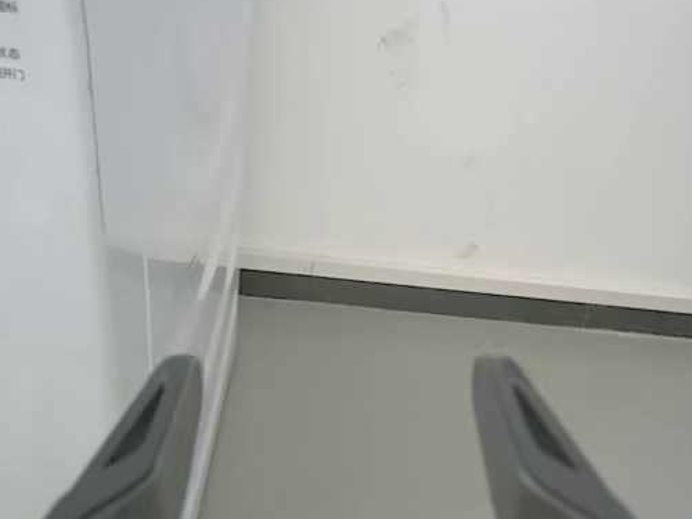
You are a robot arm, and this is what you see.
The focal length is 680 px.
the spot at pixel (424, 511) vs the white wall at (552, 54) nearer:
spot at pixel (424, 511)
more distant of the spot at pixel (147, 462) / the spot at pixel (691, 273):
spot at pixel (691, 273)
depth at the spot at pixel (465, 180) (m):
0.901
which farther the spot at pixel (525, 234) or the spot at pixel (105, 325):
spot at pixel (525, 234)
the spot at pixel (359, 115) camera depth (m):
0.866
